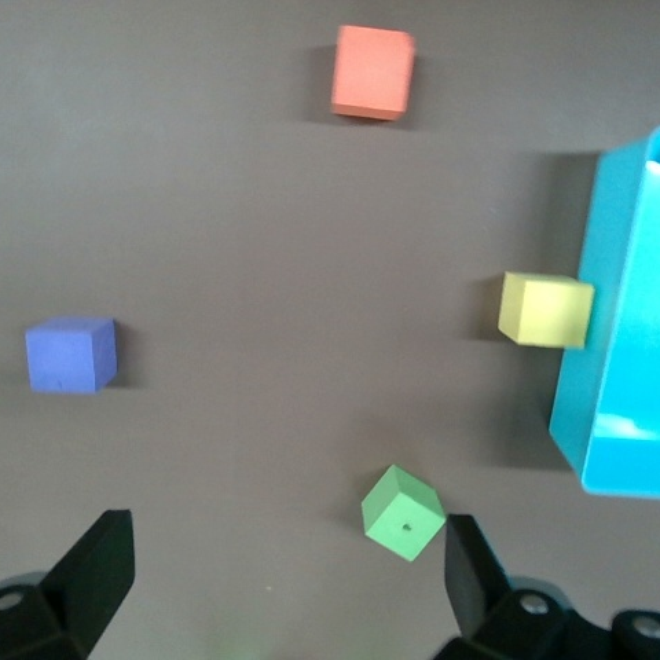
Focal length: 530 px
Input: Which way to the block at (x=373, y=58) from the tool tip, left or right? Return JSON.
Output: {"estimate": "right"}
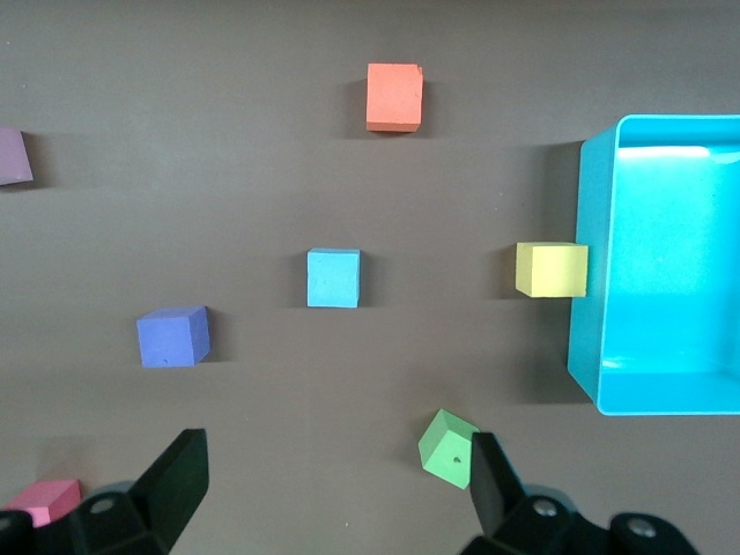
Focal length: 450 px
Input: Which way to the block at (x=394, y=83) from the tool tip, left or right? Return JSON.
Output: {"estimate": "right"}
